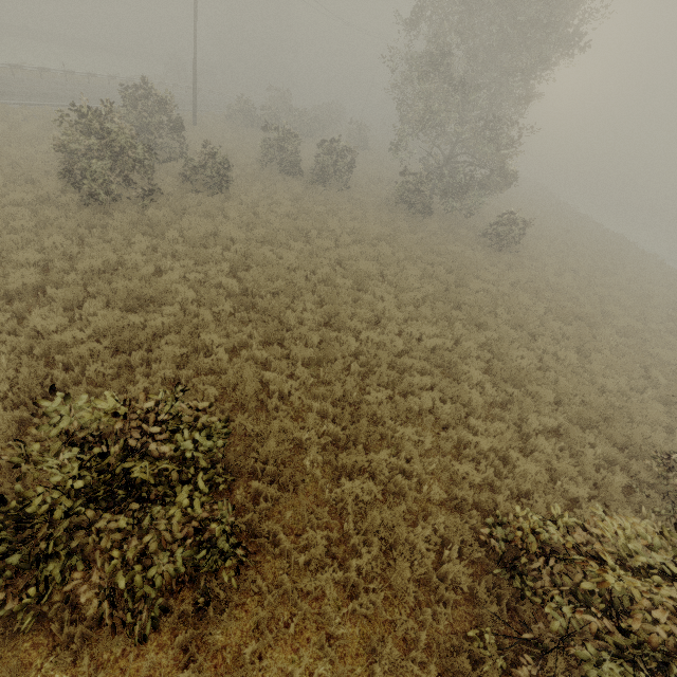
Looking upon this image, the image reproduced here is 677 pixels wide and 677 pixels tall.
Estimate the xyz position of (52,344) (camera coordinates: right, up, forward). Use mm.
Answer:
(-5987, -122, 7082)

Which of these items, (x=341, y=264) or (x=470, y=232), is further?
(x=470, y=232)

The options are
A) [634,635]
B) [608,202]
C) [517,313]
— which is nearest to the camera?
[634,635]

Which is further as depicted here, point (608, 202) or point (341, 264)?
point (608, 202)

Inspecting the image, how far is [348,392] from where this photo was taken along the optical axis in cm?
796

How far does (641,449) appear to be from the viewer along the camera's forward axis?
31.0 feet

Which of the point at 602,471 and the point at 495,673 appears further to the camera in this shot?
the point at 602,471

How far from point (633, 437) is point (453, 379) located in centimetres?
468

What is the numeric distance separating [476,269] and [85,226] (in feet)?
53.5

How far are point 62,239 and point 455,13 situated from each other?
2251cm

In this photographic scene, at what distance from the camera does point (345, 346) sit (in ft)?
30.6

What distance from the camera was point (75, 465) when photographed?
3209 millimetres

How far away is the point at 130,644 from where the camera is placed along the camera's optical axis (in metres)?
4.21

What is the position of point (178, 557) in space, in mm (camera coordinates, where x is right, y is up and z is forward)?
(-1610, -2205, 3400)

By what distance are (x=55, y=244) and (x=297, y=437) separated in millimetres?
9233

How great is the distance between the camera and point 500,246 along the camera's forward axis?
63.1 ft

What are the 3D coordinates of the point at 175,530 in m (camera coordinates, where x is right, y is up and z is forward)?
(-1.63, -1.91, 3.37)

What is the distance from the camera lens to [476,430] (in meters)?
8.26

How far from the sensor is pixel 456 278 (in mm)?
15180

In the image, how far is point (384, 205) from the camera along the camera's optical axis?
20547 mm

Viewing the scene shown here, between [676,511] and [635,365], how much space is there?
613 cm

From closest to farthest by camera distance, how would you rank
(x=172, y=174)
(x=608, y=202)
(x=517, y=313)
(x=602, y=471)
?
1. (x=602, y=471)
2. (x=517, y=313)
3. (x=172, y=174)
4. (x=608, y=202)

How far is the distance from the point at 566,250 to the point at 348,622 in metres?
25.3
